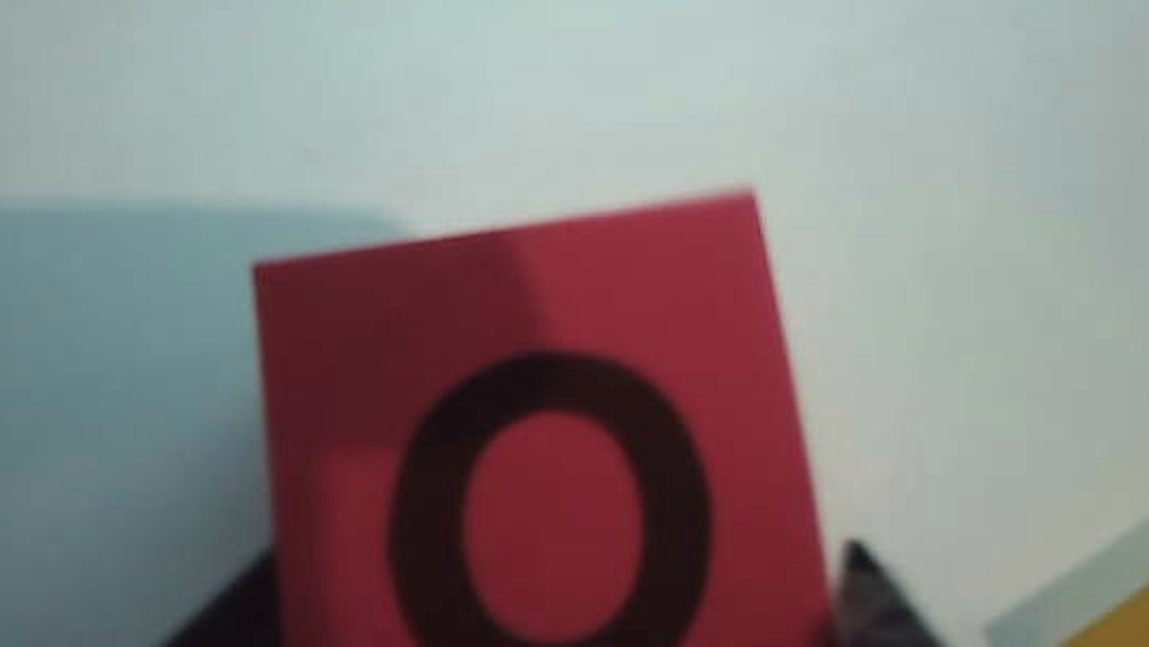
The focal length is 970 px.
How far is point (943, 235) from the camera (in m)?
0.160
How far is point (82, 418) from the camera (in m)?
0.131
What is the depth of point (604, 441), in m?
0.090
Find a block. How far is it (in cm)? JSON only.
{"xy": [542, 484], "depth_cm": 8.8}
